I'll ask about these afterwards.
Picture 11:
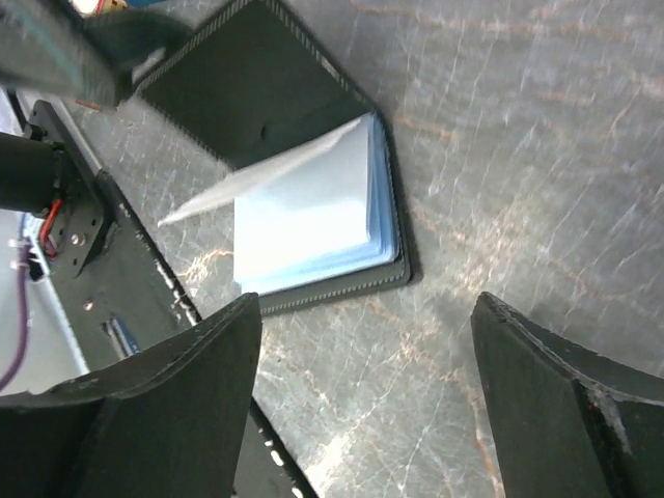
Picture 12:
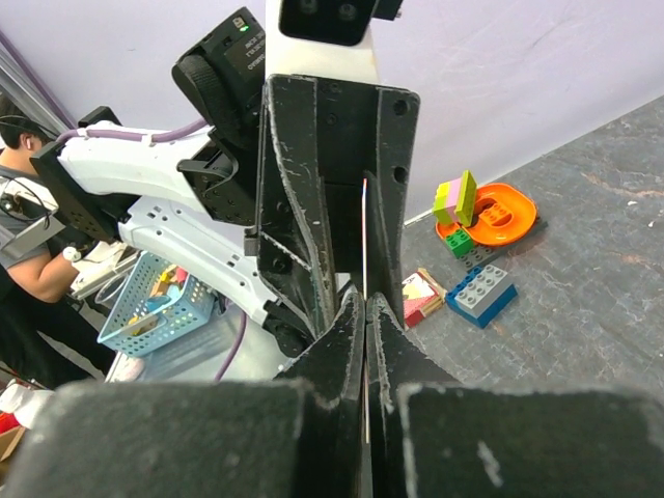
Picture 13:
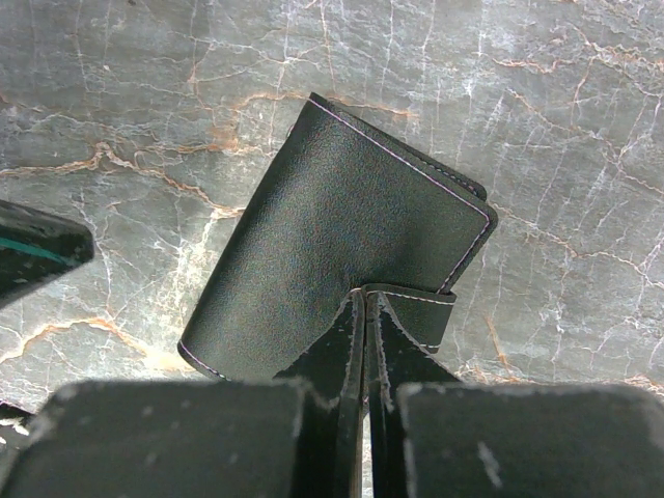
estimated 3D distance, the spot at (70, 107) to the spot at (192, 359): 4.0 inches
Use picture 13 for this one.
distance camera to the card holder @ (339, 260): 6.3 inches
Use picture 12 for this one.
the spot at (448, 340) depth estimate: 21.4 inches
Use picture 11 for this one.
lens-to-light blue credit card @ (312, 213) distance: 8.2 inches
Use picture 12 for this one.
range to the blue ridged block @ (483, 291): 20.2 inches
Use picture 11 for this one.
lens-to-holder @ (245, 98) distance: 7.6 inches
